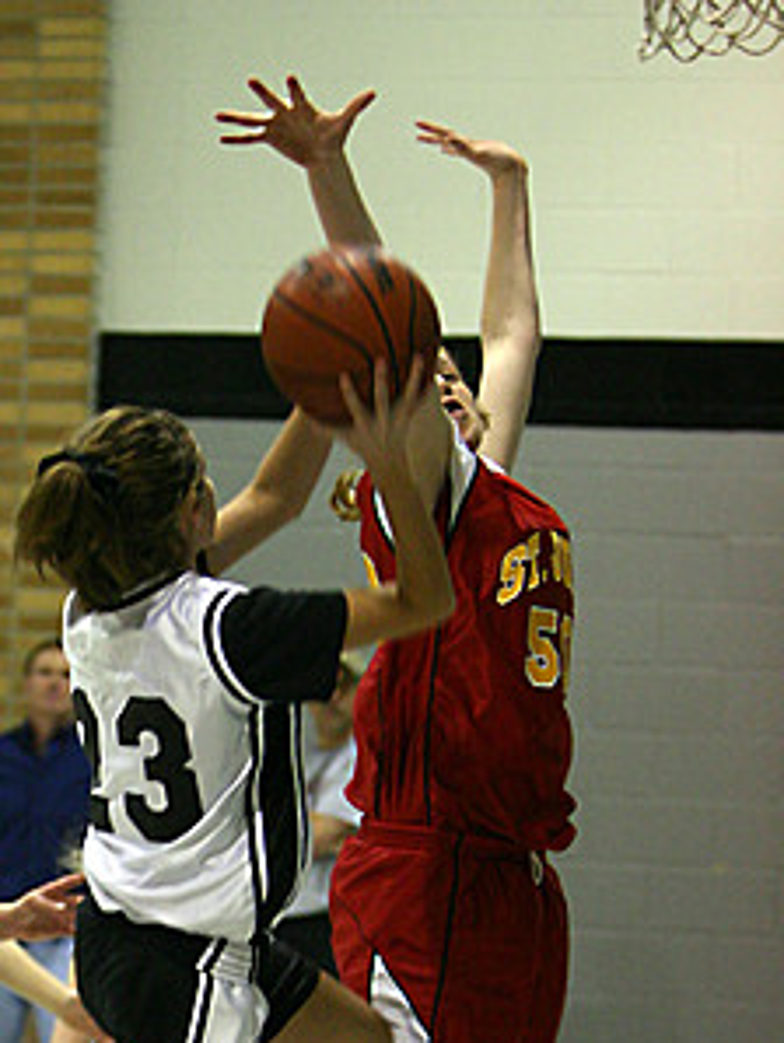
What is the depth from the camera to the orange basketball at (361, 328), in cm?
572.5
